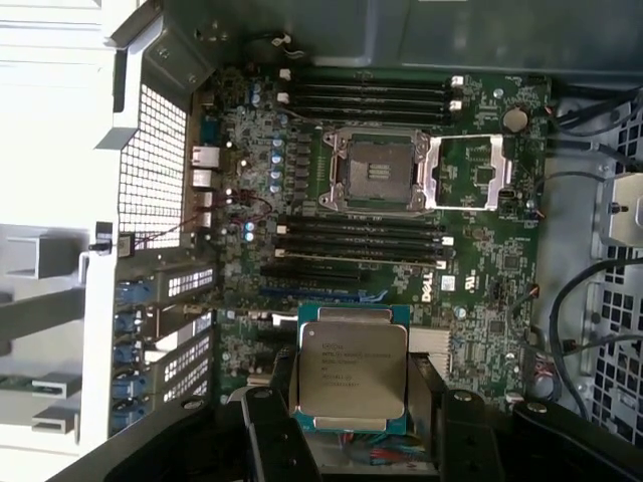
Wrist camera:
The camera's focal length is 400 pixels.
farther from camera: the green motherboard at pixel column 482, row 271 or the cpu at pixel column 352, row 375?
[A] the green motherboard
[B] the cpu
[A]
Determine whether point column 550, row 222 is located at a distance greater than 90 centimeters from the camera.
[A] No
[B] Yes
[A]
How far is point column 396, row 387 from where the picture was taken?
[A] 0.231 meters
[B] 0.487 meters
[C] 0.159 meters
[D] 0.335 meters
[C]
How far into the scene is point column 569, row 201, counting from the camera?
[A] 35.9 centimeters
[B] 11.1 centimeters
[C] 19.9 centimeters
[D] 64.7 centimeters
[A]
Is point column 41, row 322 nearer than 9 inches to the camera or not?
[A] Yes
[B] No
[B]
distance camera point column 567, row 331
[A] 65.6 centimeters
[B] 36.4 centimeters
[B]
